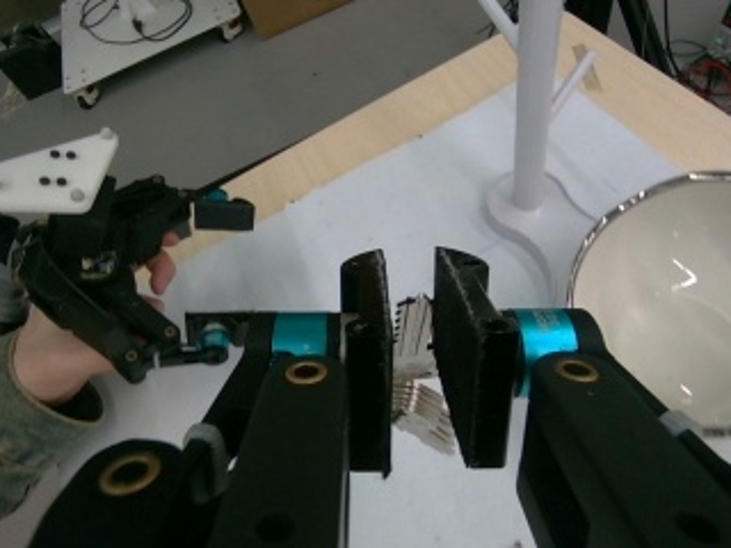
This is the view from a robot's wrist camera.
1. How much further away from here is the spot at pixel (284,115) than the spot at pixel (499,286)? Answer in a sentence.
In this image, the spot at pixel (284,115) is behind the spot at pixel (499,286) by roughly 1.13 m.
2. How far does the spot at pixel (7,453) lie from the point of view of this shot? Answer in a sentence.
Along the camera's viewing axis, the spot at pixel (7,453) is 0.29 m out.
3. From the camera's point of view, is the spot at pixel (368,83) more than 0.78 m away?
yes
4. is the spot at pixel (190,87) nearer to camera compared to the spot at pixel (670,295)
no
